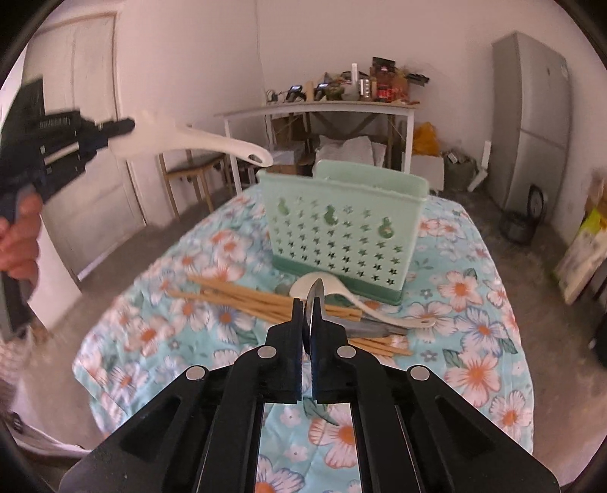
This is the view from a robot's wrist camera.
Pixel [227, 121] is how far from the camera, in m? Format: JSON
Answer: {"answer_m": 1.272}
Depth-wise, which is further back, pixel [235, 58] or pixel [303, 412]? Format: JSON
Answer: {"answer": "pixel [235, 58]"}
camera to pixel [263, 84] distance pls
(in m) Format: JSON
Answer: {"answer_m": 2.162}
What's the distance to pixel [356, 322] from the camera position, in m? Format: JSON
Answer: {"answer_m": 0.234}
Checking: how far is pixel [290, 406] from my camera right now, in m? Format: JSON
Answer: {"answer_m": 0.163}
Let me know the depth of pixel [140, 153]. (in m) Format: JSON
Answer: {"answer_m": 0.147}
